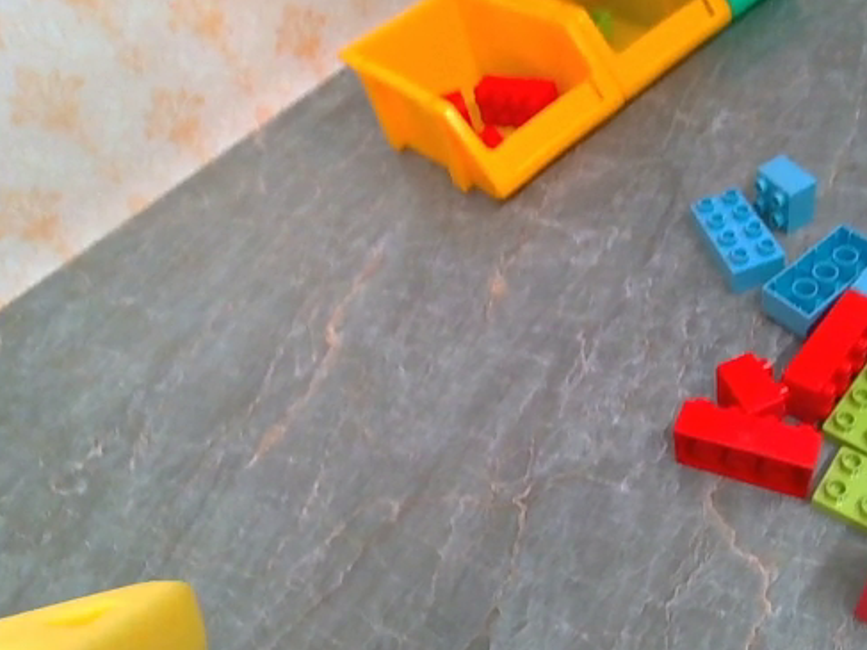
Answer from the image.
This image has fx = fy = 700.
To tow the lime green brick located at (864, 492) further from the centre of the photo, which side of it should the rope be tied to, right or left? Right.
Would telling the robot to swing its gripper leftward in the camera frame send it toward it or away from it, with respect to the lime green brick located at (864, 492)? Away from it.
